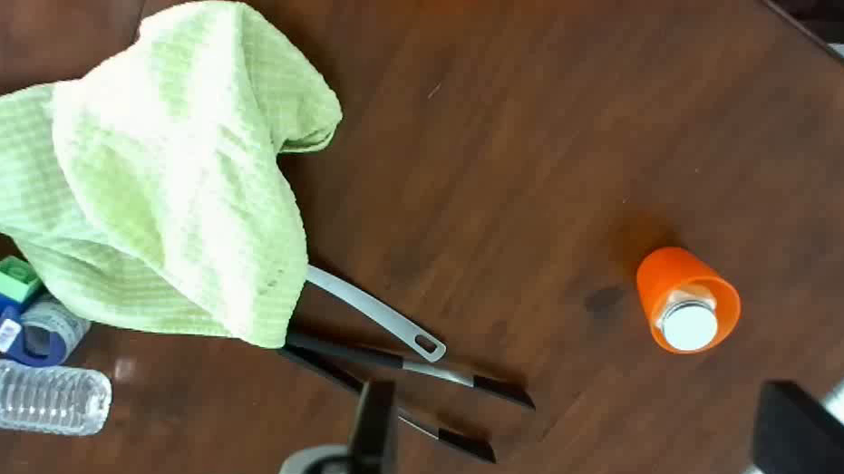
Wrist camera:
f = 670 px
The orange cup at pixel column 667, row 273 is approximately three inches in width.
From where the picture was taken, the plastic bottle at pixel column 14, row 395 is about twenty-three inches away.
